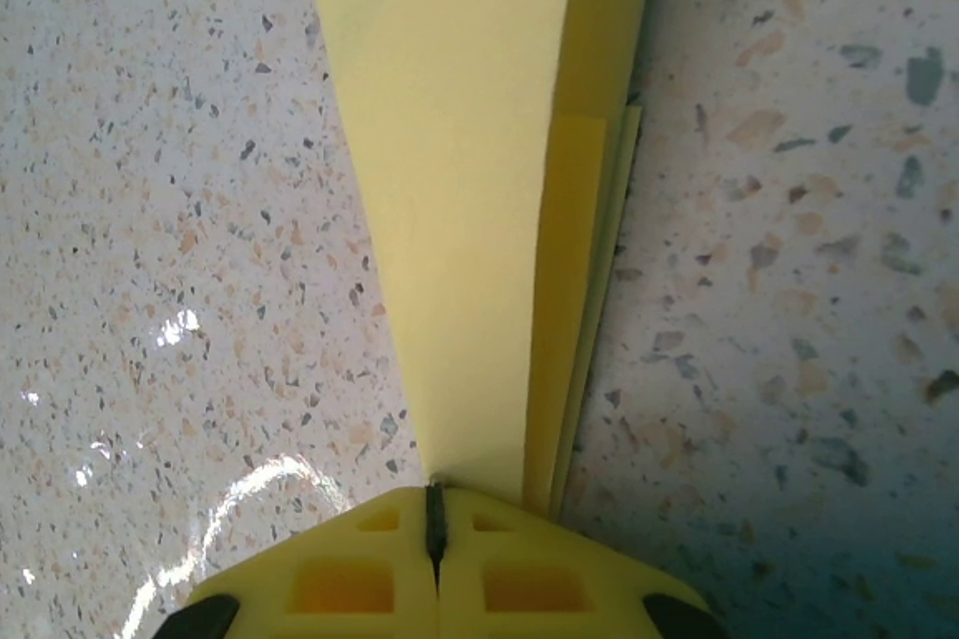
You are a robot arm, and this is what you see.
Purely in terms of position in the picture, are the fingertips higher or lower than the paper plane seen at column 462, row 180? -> Lower.
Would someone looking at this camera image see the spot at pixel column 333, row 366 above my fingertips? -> Yes.
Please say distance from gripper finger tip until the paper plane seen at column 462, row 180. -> 49mm.
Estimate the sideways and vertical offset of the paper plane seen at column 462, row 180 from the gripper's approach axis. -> Right by 3mm; up by 46mm.
